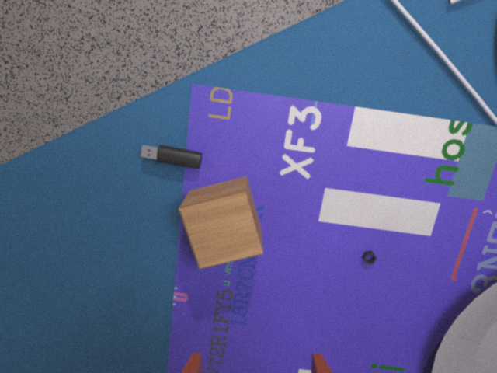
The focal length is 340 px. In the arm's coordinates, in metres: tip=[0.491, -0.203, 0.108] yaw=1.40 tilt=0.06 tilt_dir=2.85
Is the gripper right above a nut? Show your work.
Nut: pixel (370, 260)
Spot straight below the gripper: (255, 248)
Offset right in the image ≈ 0.095 m
Offset up in the image ≈ -0.032 m
Image right, in the arm's axes = (cos(yaw), sin(yaw)) = (cos(1.40), sin(1.40)) = (0.170, 0.985)
Image up, in the arm's axes = (-sin(yaw), cos(yaw)) = (-0.985, 0.170)
Move = offset right * image right + offset up * image up = 0.095 * (0.170, 0.985) + (-0.032) * (-0.985, 0.170) = (0.048, 0.088) m
Goal = tip + move = (0.491, -0.203) + (0.048, 0.088) = (0.539, -0.115) m
Length of the move = sqrt(0.048^2 + 0.088^2) = 0.100 m
Lined up (within 0.02 m)? 0.100 >= 0.02, so no
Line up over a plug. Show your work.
Plug: pixel (173, 155)
Spot straight below the gripper: (255, 248)
Offset right in the image ≈ -0.059 m
Offset up in the image ≈ 0.058 m
Image right, in the arm's axes = (cos(yaw), sin(yaw)) = (cos(1.40), sin(1.40)) = (0.170, 0.985)
Image up, in the arm's axes = (-sin(yaw), cos(yaw)) = (-0.985, 0.170)
Move = offset right * image right + offset up * image up = -0.059 * (0.170, 0.985) + 0.058 * (-0.985, 0.170) = (-0.067, -0.048) m
Goal = tip + move = (0.491, -0.203) + (-0.067, -0.048) = (0.424, -0.251) m
Length of the move = sqrt((-0.067)^2 + (-0.048)^2) = 0.082 m
Already lined up (within 0.02 m)? 0.082 >= 0.02, so no
